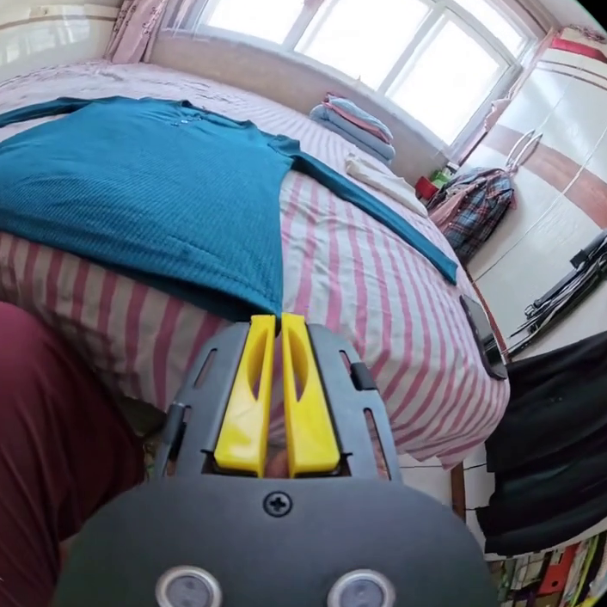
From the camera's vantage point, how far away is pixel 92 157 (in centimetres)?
18.8

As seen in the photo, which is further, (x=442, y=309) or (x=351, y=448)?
(x=442, y=309)

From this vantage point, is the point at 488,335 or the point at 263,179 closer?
the point at 263,179

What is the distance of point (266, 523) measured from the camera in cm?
3.7

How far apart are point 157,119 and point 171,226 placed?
1.305 ft

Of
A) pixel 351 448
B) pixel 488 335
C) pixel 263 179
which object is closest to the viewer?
pixel 351 448

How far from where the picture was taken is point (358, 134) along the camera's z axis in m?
1.214

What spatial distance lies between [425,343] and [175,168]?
37.7 centimetres

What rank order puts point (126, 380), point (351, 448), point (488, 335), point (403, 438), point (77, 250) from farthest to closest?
point (488, 335) → point (403, 438) → point (126, 380) → point (77, 250) → point (351, 448)

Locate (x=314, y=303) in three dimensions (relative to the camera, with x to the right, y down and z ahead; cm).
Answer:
(1.0, 0.0, 21.9)

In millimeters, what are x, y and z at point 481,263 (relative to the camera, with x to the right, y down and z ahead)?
(980, -228, 1127)

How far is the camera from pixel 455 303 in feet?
1.327

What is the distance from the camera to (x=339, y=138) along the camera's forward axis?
40.96 inches

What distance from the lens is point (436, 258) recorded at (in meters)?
0.464

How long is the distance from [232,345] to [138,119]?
51.2 centimetres

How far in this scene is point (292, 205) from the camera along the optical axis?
0.334 m

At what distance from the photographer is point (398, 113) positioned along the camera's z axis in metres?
1.438

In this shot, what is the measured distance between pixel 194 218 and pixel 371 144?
4.792 ft

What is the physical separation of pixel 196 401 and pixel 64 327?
23.0 cm

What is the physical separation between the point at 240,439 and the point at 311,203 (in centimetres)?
36.6

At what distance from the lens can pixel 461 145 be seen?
4.995 ft

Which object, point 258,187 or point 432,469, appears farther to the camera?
point 432,469

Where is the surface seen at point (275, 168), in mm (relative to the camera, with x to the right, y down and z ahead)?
(-45, -236, 385)
